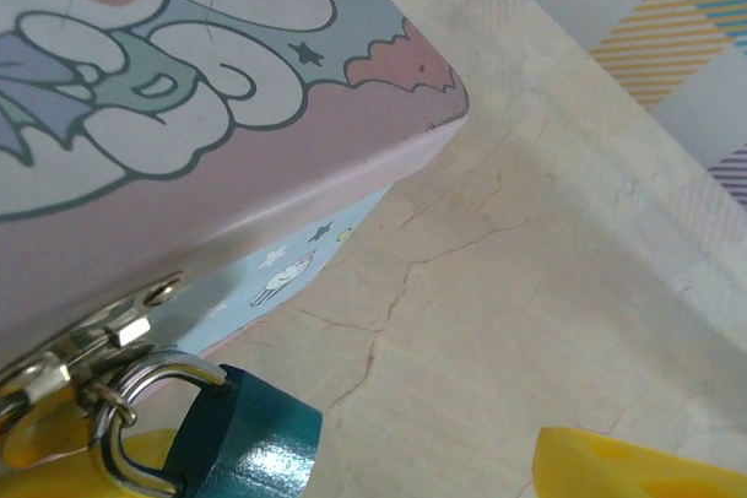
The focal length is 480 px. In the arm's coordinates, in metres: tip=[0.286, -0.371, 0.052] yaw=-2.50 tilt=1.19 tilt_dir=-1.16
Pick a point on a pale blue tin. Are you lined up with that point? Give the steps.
Pale blue tin: pixel (217, 161)
Going straight down, the gripper lands at: (295, 493)
Error right in the image ≈ -0.043 m
Error up in the image ≈ 0.018 m
Image right, in the arm's axes = (cos(yaw), sin(yaw)) = (cos(-2.50), sin(-2.50)) = (-0.801, -0.598)
Image up, in the arm's axes = (-sin(yaw), cos(yaw)) = (0.598, -0.801)
Move = error right · image right + error up · image up = -0.043 · (-0.801, -0.598) + 0.018 · (0.598, -0.801) = (0.045, 0.011) m
New position = tip + move = (0.286, -0.371) + (0.045, 0.011) = (0.331, -0.360) m
Length of the move = √(0.045² + 0.011²) = 0.046 m
Lined up (within 0.02 m)? 0.046 ≥ 0.02, so no
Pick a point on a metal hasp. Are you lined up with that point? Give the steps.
Metal hasp: pixel (82, 345)
Going straight down, the gripper lands at: (295, 493)
Error right in the image ≈ -0.050 m
Error up in the image ≈ -0.004 m
Image right, in the arm's axes = (cos(yaw), sin(yaw)) = (cos(-2.50), sin(-2.50)) = (-0.801, -0.598)
Image up, in the arm's axes = (-sin(yaw), cos(yaw)) = (0.598, -0.801)
Move = error right · image right + error up · image up = -0.050 · (-0.801, -0.598) + (-0.004) · (0.598, -0.801) = (0.038, 0.033) m
New position = tip + move = (0.286, -0.371) + (0.038, 0.033) = (0.324, -0.338) m
Length of the move = √(0.038² + 0.033²) = 0.050 m
Lined up (within 0.02 m)? 0.050 ≥ 0.02, so no
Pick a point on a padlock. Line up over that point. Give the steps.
Padlock: pixel (249, 454)
Going straight down, the gripper lands at: (295, 493)
Error right in the image ≈ -0.024 m
Error up in the image ≈ -0.006 m, ignoring height (the point only appears above the landing spot because of the viewpoint)
Image right, in the arm's axes = (cos(yaw), sin(yaw)) = (cos(-2.50), sin(-2.50)) = (-0.801, -0.598)
Image up, in the arm's axes = (-sin(yaw), cos(yaw)) = (0.598, -0.801)
Move = error right · image right + error up · image up = -0.024 · (-0.801, -0.598) + (-0.006) · (0.598, -0.801) = (0.016, 0.019) m
New position = tip + move = (0.286, -0.371) + (0.016, 0.019) = (0.302, -0.352) m
Length of the move = √(0.016² + 0.019²) = 0.025 m
Lined up before the move (within 0.02 m)? 0.025 ≥ 0.02, so no
